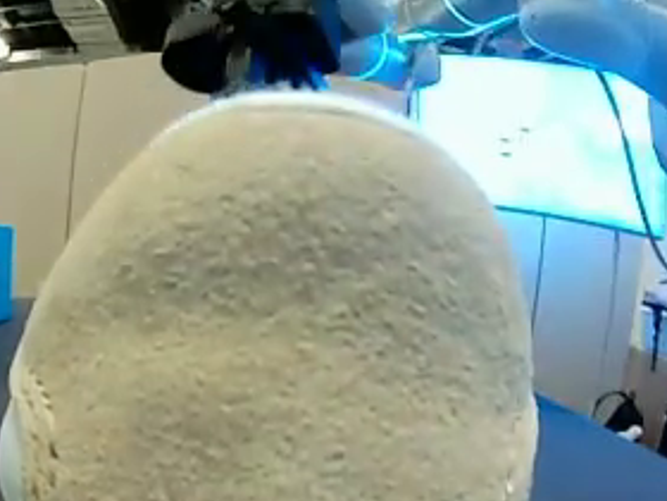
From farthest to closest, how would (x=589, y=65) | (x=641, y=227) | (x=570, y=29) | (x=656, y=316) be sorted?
(x=656, y=316) → (x=641, y=227) → (x=589, y=65) → (x=570, y=29)

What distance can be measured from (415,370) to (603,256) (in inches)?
110.74

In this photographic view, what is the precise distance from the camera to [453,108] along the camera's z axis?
202.0cm

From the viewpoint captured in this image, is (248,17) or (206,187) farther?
(248,17)

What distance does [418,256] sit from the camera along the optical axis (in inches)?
2.14

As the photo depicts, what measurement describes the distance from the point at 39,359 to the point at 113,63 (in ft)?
8.742

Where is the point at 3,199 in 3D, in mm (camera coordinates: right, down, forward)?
(-1661, -367, 2218)

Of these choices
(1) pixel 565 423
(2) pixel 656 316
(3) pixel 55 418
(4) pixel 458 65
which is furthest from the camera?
(2) pixel 656 316

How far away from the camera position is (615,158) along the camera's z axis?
5.843 ft

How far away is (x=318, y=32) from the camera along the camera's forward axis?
0.292m

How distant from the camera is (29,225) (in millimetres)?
2236

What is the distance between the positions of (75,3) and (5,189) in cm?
307.7

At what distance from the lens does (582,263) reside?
2467 mm

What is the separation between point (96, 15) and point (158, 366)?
5486 mm

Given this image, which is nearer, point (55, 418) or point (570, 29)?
point (55, 418)

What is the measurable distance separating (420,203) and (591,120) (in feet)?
6.983

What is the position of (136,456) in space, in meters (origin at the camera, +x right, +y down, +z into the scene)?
(-0.019, 0.020, 0.044)

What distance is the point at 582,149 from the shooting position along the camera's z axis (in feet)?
5.999

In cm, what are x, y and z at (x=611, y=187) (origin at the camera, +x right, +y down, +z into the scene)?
(109.4, -31.6, 178.0)

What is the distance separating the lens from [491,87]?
1.965 metres

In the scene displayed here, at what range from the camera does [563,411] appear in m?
0.445

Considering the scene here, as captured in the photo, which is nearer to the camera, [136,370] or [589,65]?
[136,370]

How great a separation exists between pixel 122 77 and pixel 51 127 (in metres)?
0.445
